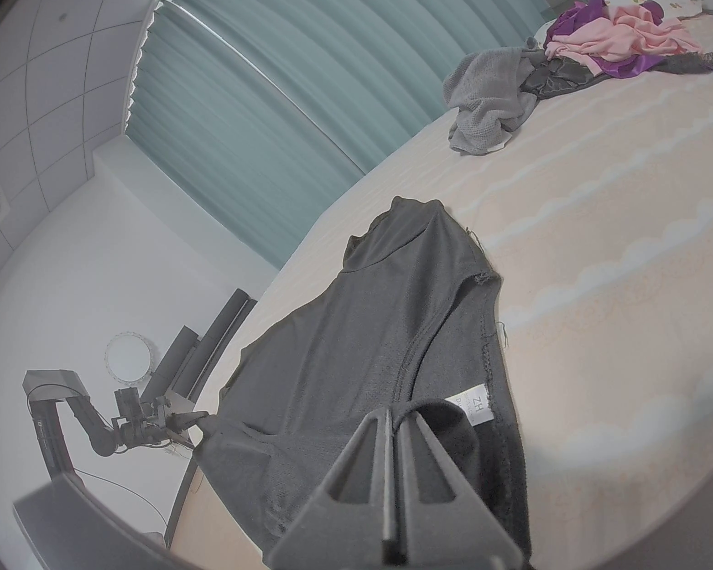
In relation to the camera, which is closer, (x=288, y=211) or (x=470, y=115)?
(x=470, y=115)

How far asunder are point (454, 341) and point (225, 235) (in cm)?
280.3

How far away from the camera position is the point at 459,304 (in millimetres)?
152

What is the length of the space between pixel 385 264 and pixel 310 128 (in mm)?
1655

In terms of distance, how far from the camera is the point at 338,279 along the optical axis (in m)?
0.359

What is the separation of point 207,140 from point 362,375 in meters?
2.417

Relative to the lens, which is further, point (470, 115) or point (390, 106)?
point (390, 106)

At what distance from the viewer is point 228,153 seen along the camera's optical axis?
1768mm

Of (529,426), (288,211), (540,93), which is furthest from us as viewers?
(288,211)

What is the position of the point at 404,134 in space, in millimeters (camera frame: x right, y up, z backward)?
(286, 960, -1335)

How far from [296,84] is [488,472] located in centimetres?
191.2

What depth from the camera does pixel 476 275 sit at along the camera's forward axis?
0.143 meters

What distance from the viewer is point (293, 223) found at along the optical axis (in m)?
2.163

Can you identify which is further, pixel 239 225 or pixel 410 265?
pixel 239 225

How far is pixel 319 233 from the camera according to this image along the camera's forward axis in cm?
90.2

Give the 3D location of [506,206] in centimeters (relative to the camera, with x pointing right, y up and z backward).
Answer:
(13.4, 7.3, -18.2)

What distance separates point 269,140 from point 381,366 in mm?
1984

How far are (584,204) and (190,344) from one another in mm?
2635

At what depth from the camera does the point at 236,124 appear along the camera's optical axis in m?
1.566

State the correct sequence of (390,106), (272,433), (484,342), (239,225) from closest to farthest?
(484,342) → (272,433) → (390,106) → (239,225)

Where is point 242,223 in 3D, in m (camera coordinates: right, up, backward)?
(-1.189, 0.632, -2.330)

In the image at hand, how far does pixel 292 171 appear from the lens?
1.767 m

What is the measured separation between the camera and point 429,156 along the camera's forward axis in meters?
0.495
